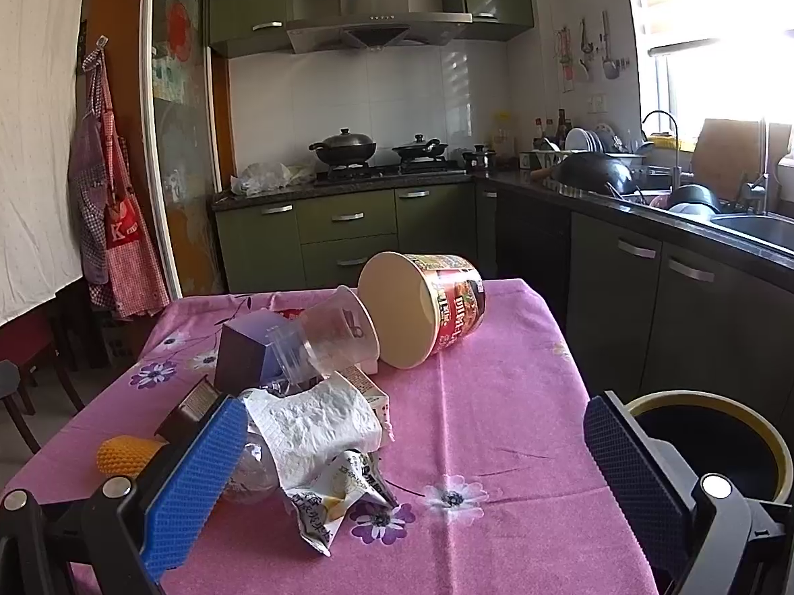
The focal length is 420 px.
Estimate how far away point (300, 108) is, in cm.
219.6
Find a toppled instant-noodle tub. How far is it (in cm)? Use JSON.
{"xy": [424, 305], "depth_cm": 42.6}
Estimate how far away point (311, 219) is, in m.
1.901
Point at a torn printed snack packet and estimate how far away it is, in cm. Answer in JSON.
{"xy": [333, 498], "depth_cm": 24.4}
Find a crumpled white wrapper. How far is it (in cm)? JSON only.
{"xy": [317, 424], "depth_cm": 29.1}
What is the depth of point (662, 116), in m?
1.323
